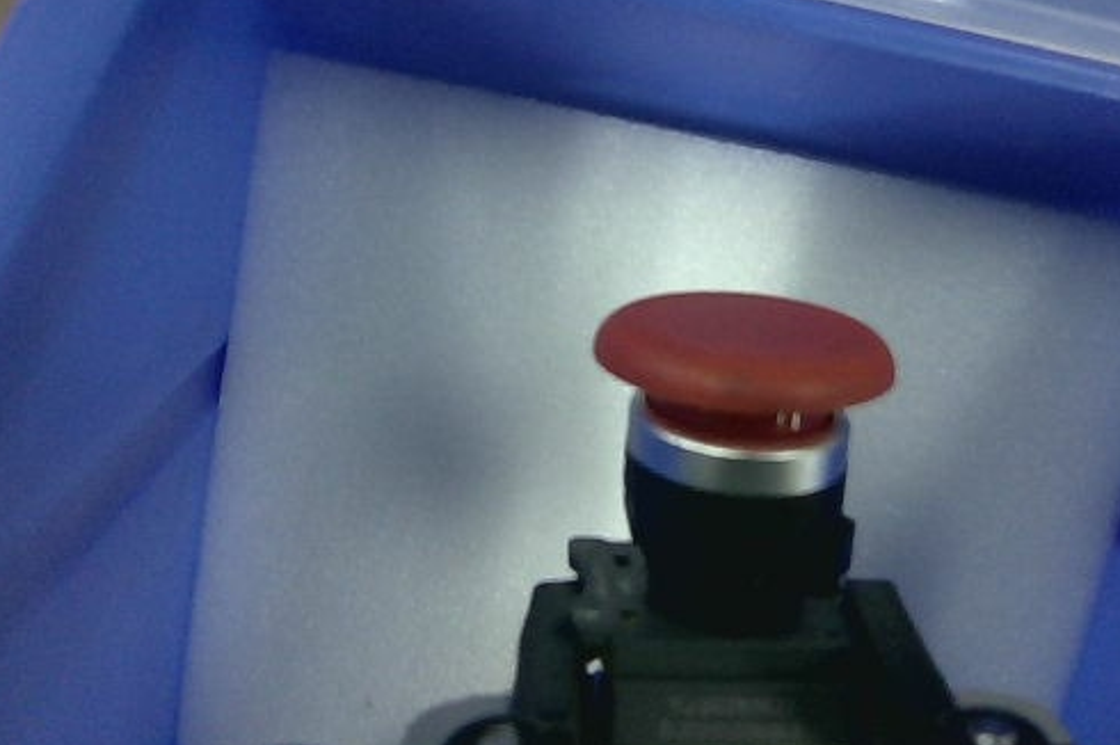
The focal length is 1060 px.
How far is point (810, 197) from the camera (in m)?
0.196
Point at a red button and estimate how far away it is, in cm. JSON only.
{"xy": [746, 355], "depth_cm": 13.2}
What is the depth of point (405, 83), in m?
0.185
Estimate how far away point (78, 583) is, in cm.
13.5
